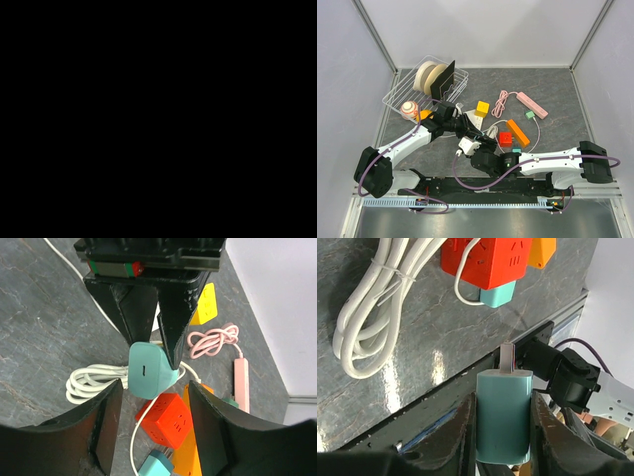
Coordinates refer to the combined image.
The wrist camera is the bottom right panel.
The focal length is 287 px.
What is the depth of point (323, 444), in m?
0.251
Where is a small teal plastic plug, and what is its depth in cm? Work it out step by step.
Position in the image: (504, 413)
Edges: (501, 463), (506, 343)
Apparent size = √((506 - 501)² + (463 - 343)²) = 120 px
Physical size ≈ 5.9 cm
Distance = focal length · physical size / apparent size = 287 · 5.9 / 120 = 14.1 cm
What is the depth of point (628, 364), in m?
0.781
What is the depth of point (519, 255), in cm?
26.4
